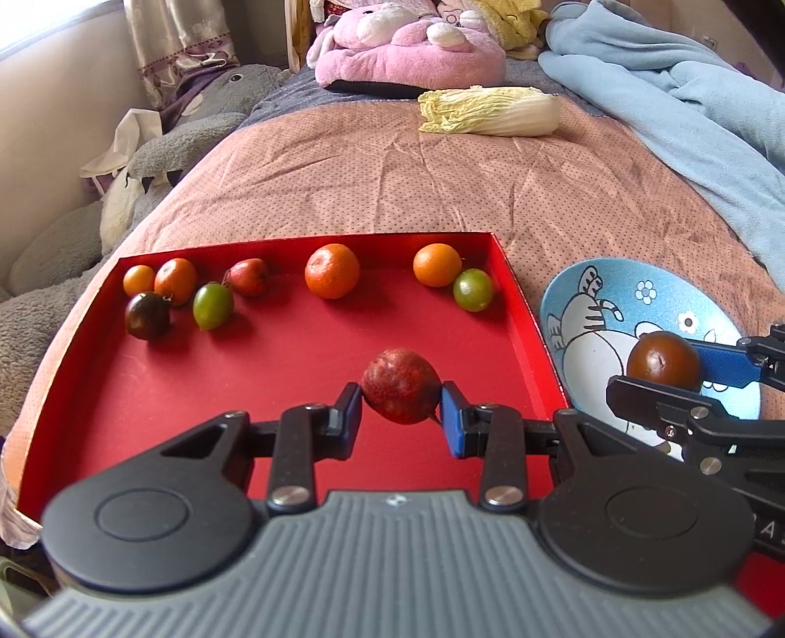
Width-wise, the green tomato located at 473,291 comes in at 30mm.
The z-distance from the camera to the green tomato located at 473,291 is 253mm.
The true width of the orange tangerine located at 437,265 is 35mm.
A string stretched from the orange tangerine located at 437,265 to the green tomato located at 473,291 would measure 34mm.
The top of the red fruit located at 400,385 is 87mm above the bed.
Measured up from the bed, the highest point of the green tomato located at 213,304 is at 39mm.
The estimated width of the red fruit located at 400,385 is 33mm.
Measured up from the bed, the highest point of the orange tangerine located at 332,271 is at 43mm.
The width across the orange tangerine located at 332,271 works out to 40mm.
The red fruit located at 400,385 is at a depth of 145mm.
